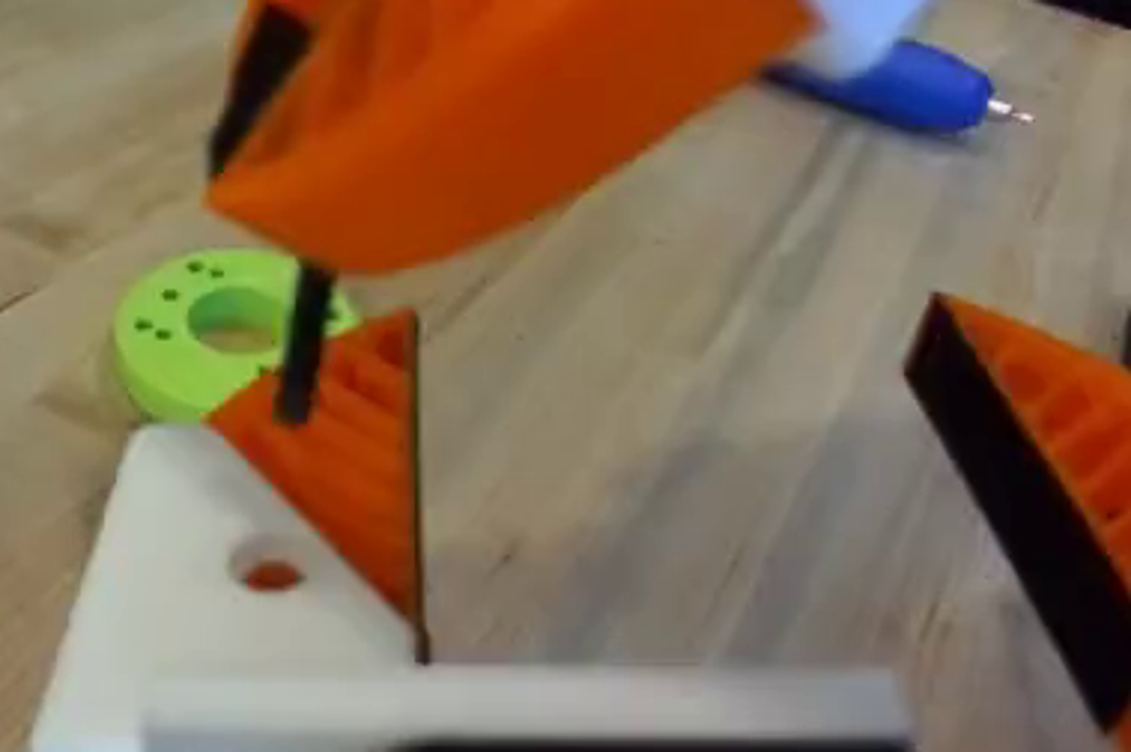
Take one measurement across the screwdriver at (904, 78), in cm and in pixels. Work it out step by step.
True size ≈ 4.5 cm
Endpoints: (890, 123), (916, 44)
Size in pixels = √((916 - 890)² + (123 - 44)²) = 83 px
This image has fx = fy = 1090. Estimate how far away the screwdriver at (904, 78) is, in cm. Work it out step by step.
Distance = focal length × true size / size in pixels = 1090 × 4.5 / 83 = 59.1 cm
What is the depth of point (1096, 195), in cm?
59.4
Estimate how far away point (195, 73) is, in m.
0.57
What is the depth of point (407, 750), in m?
0.11
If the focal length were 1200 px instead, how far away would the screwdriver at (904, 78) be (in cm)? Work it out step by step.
Distance = focal length × true size / size in pixels = 1200 × 4.5 / 83 = 65.1 cm
